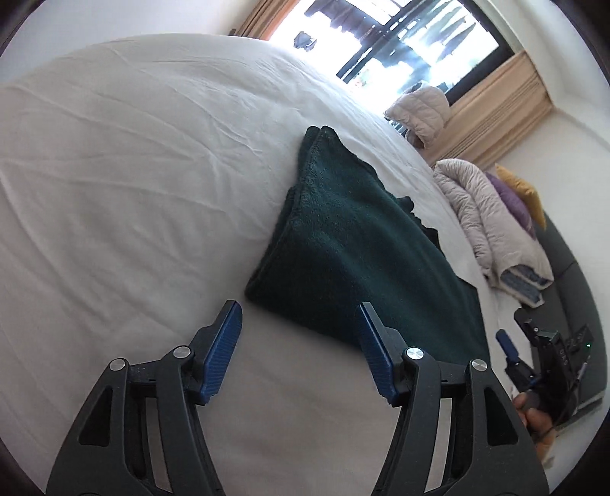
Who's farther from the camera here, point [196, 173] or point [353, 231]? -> Point [353, 231].
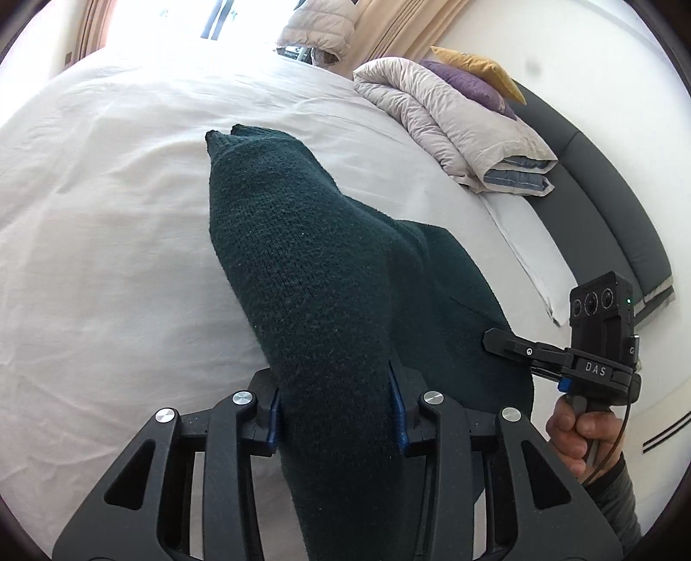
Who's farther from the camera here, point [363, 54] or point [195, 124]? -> Point [363, 54].
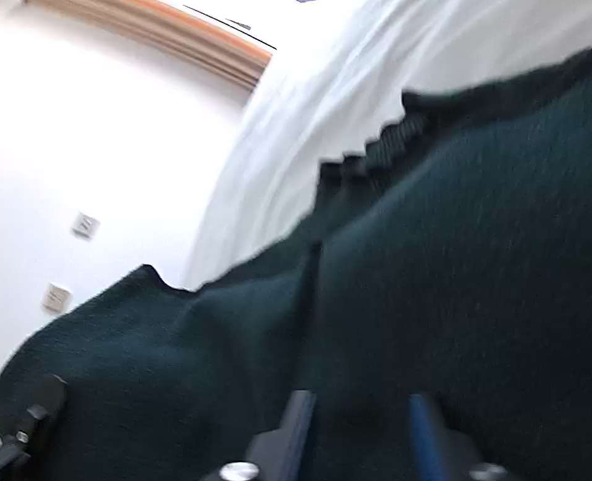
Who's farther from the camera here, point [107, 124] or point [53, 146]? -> Point [107, 124].
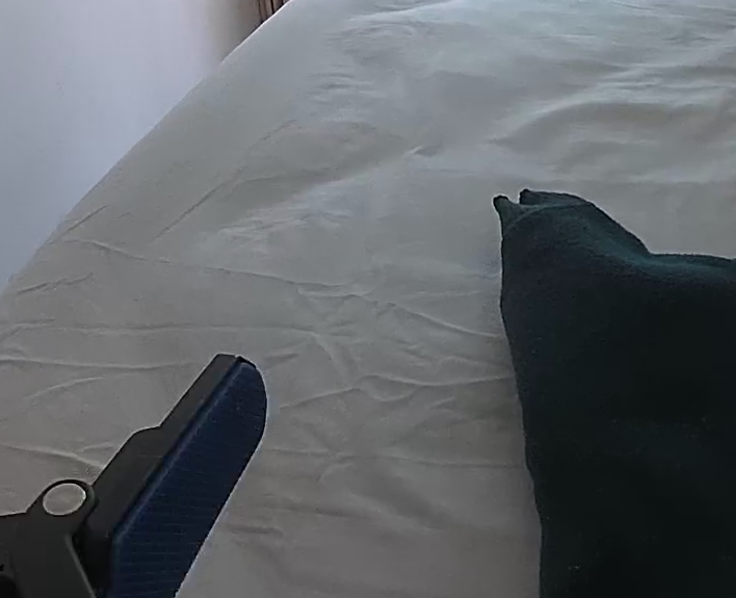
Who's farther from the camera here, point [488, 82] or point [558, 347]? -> Point [488, 82].
